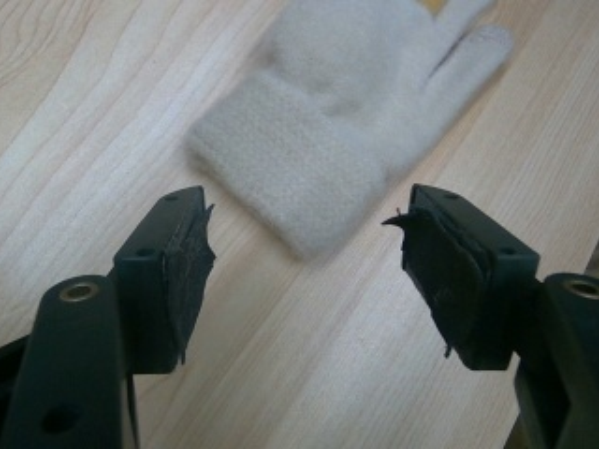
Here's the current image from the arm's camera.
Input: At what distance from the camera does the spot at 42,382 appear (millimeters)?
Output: 52
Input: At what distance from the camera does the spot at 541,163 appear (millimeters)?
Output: 208
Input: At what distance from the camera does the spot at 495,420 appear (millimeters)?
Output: 169
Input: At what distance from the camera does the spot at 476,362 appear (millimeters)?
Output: 83
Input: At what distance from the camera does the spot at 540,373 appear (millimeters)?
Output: 71
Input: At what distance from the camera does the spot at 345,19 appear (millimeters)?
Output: 175
